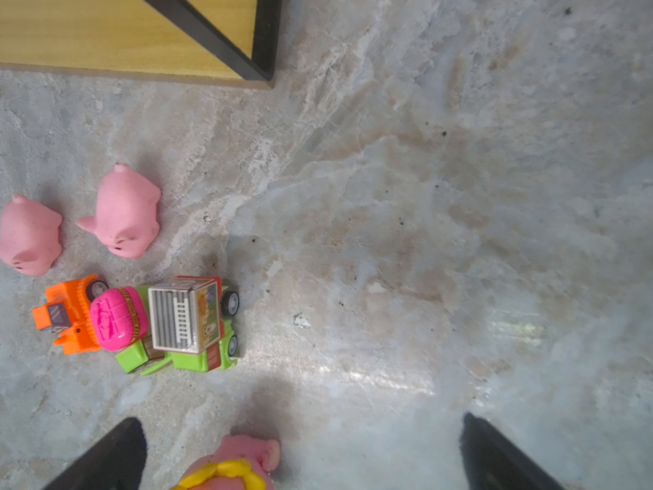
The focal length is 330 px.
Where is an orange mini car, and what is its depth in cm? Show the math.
Position in the image: (61, 316)
Endpoints: (65, 282), (83, 351)
Size in the image = sqrt((83 - 65)^2 + (351 - 282)^2) = 71 px
Physical size ≈ 4.0 cm
Depth = focal length * physical size / size in the image = 330 * 4.0 / 71 = 18.6 cm
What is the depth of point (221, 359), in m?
0.175
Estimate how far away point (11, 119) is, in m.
0.226
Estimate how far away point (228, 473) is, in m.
0.151
